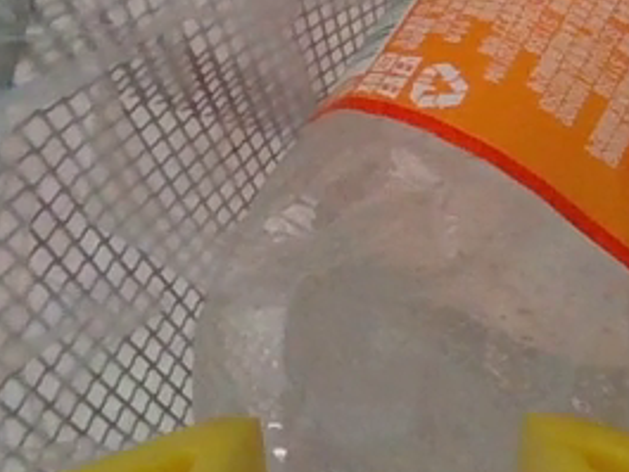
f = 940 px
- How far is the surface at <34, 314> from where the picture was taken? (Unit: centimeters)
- 11.4 cm
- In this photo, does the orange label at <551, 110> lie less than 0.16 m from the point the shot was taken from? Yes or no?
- yes
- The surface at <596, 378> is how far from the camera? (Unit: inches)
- 4.1 in
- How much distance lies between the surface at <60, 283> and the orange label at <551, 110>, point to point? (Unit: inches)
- 2.4 in
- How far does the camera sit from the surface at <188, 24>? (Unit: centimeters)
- 12.2 cm
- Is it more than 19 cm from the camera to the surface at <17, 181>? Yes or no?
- no
